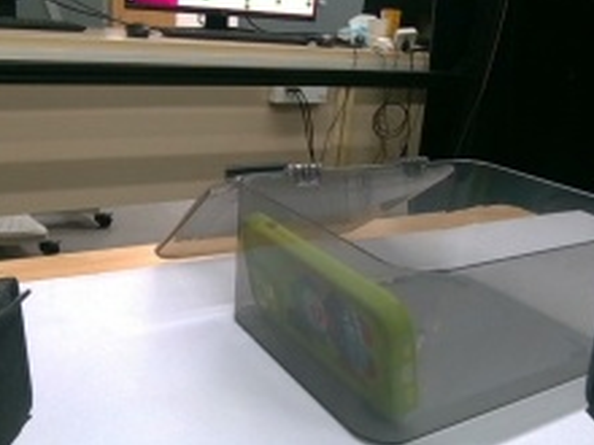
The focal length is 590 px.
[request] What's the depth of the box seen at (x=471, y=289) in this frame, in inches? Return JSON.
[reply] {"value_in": 11.0}
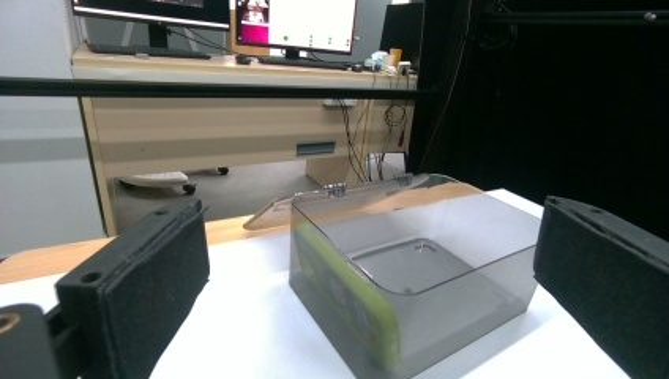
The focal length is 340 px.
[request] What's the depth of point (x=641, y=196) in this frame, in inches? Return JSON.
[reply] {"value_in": 43.3}
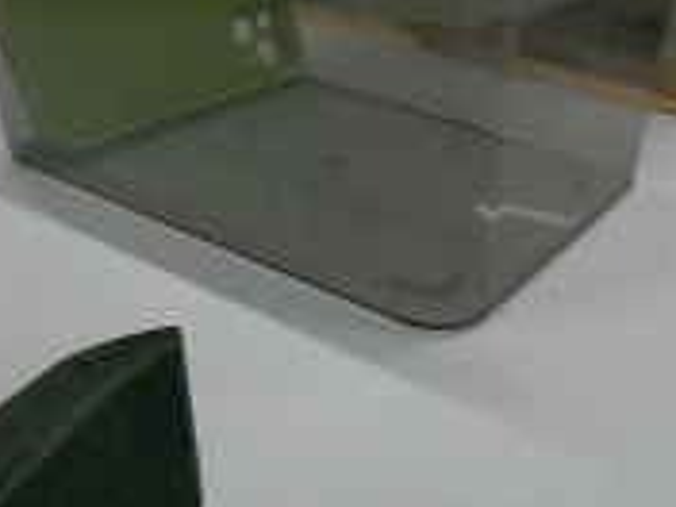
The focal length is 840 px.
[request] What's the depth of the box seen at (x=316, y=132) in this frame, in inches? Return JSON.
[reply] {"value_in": 10.2}
